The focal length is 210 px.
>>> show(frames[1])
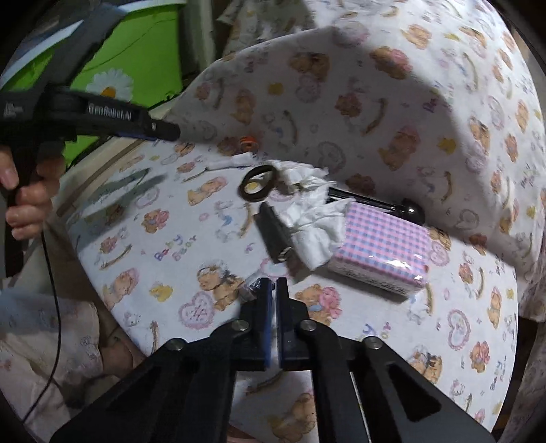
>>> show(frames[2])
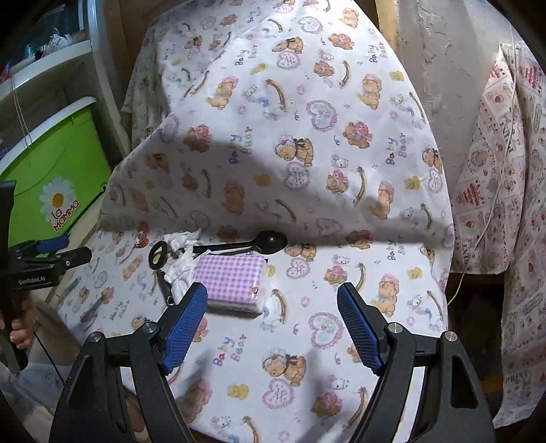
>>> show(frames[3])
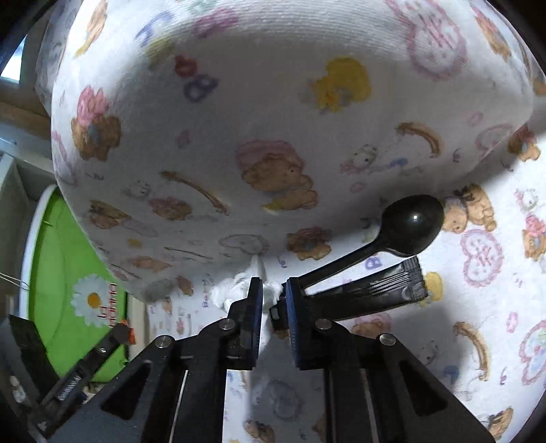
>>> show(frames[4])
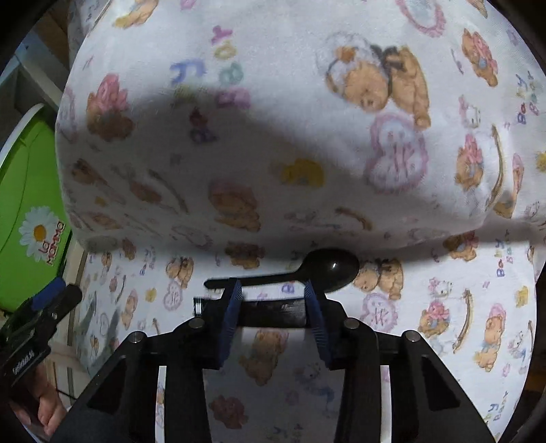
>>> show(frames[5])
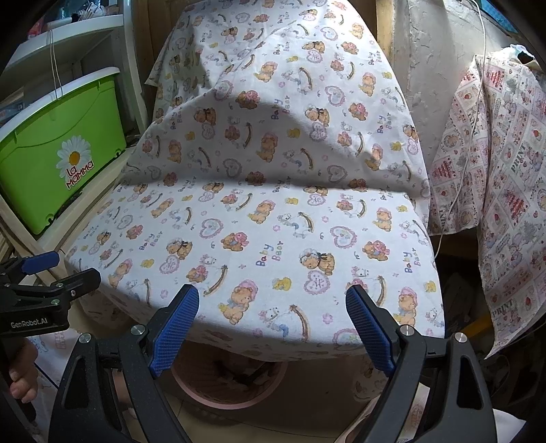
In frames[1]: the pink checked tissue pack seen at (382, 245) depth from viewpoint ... 0.13 m
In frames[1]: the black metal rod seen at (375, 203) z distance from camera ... 0.18 m
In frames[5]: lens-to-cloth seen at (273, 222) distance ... 0.27 m
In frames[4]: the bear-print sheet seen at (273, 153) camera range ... 0.06 m
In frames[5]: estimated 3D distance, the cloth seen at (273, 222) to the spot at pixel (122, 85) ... 0.62 m
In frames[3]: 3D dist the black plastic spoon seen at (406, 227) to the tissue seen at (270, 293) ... 0.10 m
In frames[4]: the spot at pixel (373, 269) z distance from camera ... 0.12 m
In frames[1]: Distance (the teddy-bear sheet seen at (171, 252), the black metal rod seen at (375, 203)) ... 0.19 m
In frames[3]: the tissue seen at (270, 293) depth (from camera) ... 0.14 m
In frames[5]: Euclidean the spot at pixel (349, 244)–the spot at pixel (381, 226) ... 0.06 m
